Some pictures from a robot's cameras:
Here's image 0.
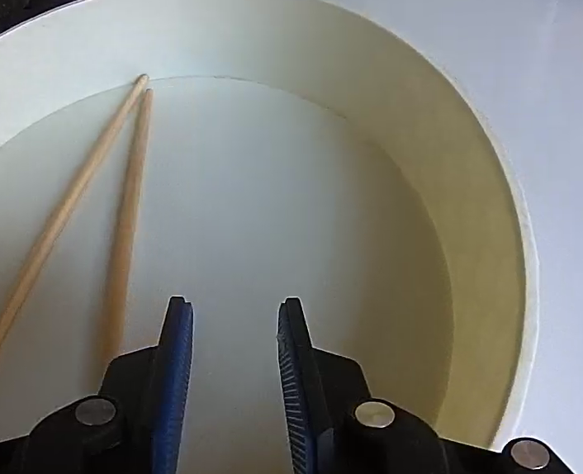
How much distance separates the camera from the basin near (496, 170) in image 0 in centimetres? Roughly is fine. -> 15
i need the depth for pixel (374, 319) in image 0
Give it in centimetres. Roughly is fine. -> 19
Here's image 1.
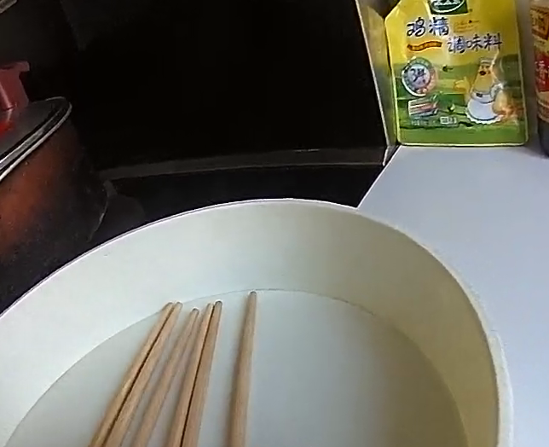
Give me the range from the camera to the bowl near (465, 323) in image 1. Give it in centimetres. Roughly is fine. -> 19
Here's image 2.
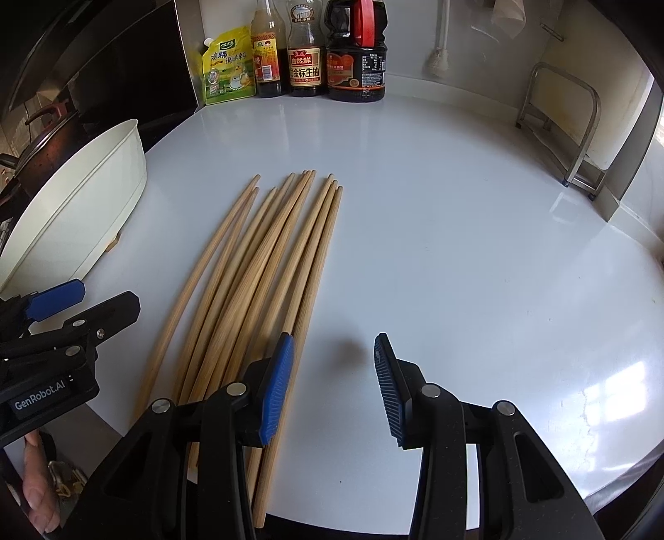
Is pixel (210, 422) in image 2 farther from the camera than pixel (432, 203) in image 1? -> no
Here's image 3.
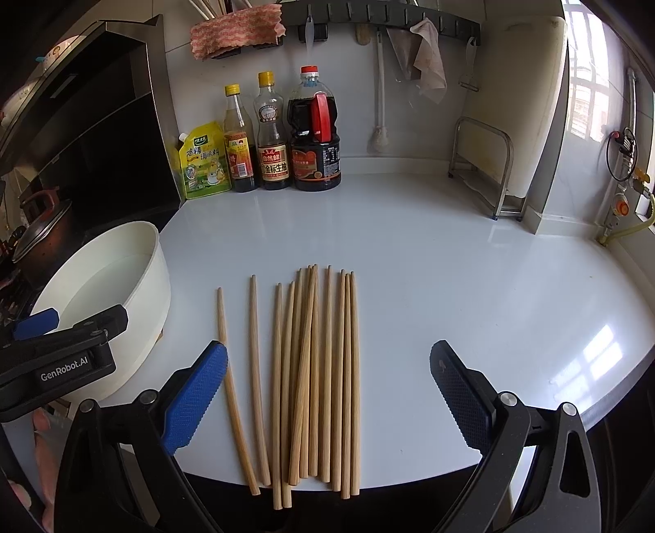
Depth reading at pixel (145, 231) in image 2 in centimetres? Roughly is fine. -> 19
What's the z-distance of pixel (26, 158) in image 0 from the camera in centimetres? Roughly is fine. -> 24
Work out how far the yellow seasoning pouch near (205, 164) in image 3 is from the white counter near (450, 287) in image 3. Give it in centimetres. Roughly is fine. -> 57
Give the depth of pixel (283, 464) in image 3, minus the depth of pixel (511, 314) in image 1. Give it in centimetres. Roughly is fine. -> -12
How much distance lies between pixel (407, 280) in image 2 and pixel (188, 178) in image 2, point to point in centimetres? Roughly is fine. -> 25
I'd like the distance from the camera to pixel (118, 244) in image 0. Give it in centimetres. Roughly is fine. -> 21
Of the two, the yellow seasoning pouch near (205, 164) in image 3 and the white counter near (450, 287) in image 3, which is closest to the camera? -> white counter
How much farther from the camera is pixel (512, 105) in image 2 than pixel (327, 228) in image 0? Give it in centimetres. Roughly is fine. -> 11
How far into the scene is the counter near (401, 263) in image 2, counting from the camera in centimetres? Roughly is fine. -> 16
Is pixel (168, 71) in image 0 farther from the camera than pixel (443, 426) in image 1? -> yes
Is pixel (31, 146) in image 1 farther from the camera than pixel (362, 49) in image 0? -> yes
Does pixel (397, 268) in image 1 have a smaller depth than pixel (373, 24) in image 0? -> no
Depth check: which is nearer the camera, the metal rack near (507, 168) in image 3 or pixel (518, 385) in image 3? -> pixel (518, 385) in image 3
